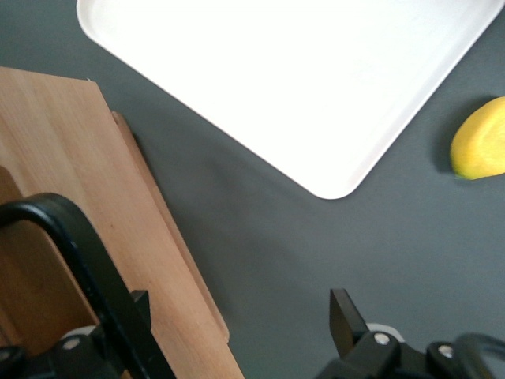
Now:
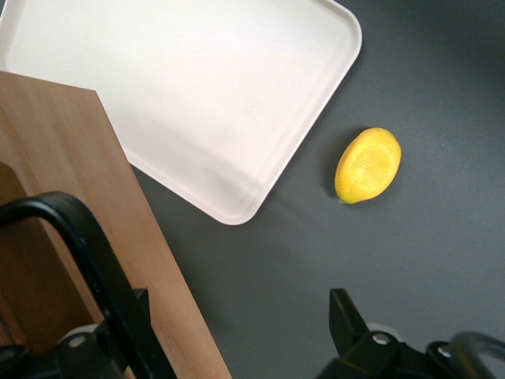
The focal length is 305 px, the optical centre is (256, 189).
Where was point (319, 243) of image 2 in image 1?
[422, 222]
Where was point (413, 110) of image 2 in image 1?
out of view
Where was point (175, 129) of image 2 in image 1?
[274, 94]
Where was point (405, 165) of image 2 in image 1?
out of view
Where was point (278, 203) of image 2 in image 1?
[380, 177]
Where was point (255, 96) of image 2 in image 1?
[368, 59]
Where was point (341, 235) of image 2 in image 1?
[447, 215]
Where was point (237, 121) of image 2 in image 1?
[345, 87]
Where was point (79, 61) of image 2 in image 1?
[171, 17]
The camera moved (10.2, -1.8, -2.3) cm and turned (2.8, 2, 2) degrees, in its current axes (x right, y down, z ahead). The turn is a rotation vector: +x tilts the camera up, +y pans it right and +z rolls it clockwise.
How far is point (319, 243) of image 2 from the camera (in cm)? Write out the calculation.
Same point in image 1: (422, 222)
Lens distortion: small
Without the rotation = (422, 222) rotated by (-2.8, -2, -2) degrees = (411, 231)
Disparity in x = 411 - 319 = 92 px
Pixels from centre = 411 - 256 = 155 px
Depth = (focal length · move right - pixels from centre · move ahead) / disparity = (305 · 10.2 - 155 · (-2.3)) / 92 = (3111 - (-356.5)) / 92 = 3467.5 / 92 = 37.7 cm
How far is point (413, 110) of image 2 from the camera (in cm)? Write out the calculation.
Same point in image 1: out of view, so can't triangulate
Depth by eye ≈ 32.8 cm
